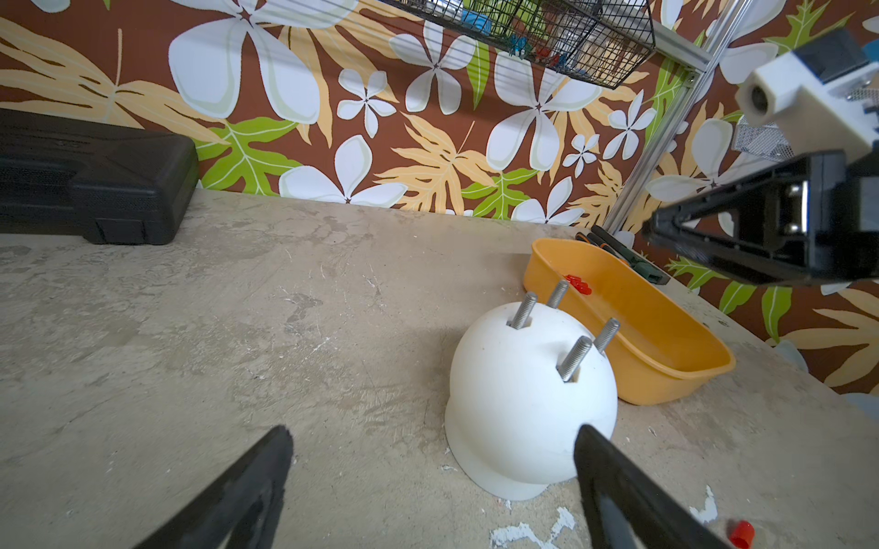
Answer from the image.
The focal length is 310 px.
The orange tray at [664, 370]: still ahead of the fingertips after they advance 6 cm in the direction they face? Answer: yes
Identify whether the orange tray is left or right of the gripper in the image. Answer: right
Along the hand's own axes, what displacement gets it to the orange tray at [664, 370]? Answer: right: 21.3 cm, down: 12.1 cm and forward: 15.5 cm
